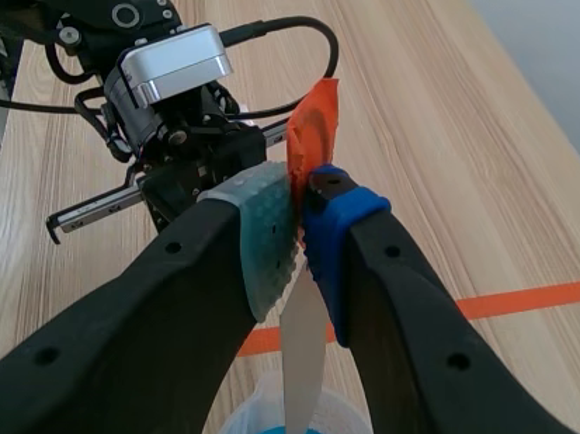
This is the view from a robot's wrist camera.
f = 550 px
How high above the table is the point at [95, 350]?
Measured up from the table, the point at [95, 350] is at 33.2 centimetres.
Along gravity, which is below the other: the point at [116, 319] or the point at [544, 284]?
The one that's lower is the point at [544, 284].
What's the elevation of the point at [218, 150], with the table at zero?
The point at [218, 150] is 17.4 centimetres above the table.
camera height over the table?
The lens's height over the table is 39.9 centimetres.
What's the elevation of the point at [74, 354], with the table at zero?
Relative to the table, the height of the point at [74, 354] is 33.2 centimetres.
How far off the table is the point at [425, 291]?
Measured up from the table, the point at [425, 291] is at 33.1 centimetres.
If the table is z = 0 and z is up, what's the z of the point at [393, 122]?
Relative to the table, the height of the point at [393, 122] is 0.0 centimetres.
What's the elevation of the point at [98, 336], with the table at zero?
The point at [98, 336] is 33.1 centimetres above the table.
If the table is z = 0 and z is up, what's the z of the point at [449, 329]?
Measured up from the table, the point at [449, 329] is at 33.5 centimetres.
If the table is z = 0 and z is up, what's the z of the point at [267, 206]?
Measured up from the table, the point at [267, 206] is at 30.8 centimetres.
